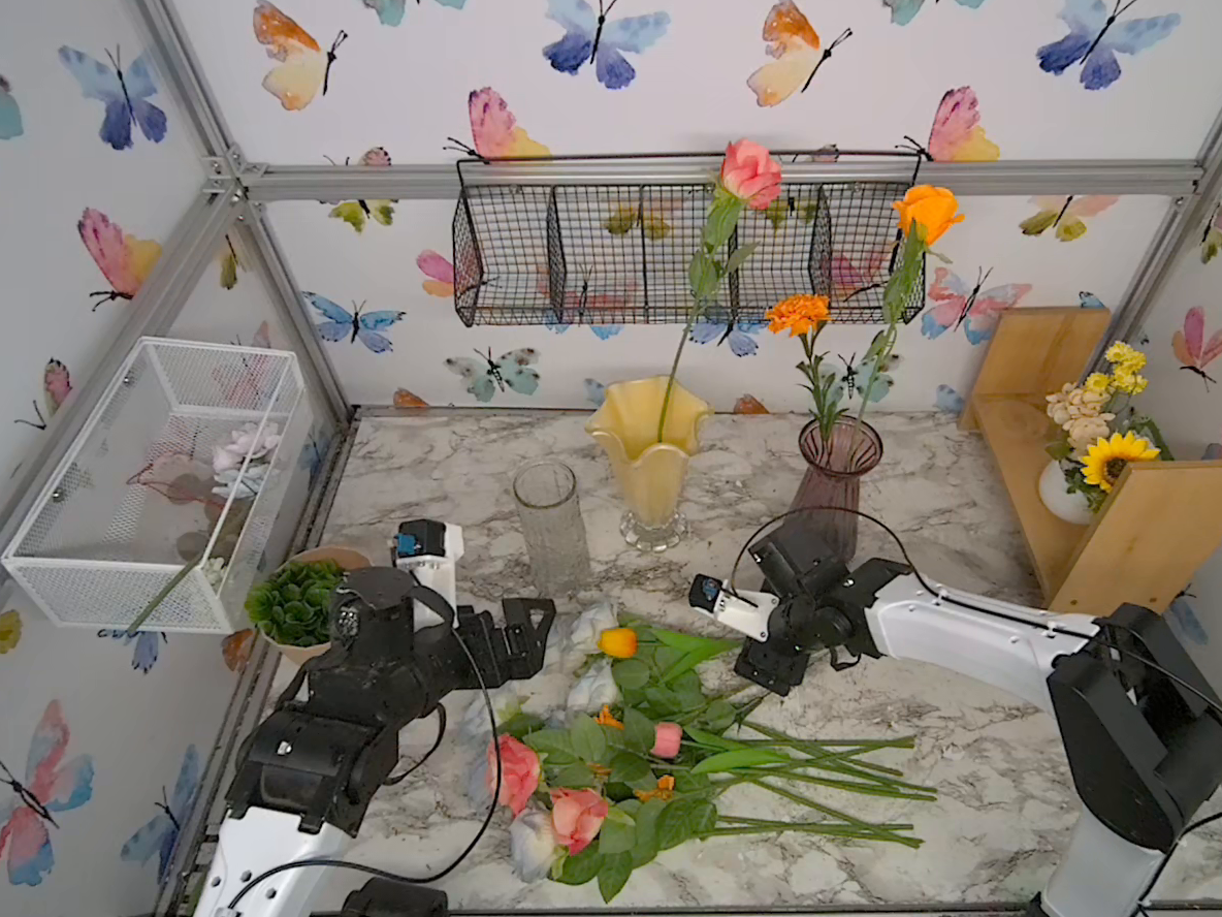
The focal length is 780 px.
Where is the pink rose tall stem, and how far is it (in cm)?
(752, 177), 81.2 cm
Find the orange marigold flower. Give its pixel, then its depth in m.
(799, 314), 0.843 m
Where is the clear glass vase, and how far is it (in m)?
(546, 491), 0.951 m
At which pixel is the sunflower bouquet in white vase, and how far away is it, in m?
(1093, 445), 0.837 m
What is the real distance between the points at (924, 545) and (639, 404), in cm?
44.7
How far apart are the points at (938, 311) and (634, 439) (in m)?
0.49
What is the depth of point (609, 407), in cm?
94.4
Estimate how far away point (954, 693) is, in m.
0.94
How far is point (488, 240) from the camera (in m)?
1.00
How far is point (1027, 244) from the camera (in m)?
1.04
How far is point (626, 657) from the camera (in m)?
0.91
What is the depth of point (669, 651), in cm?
93.0
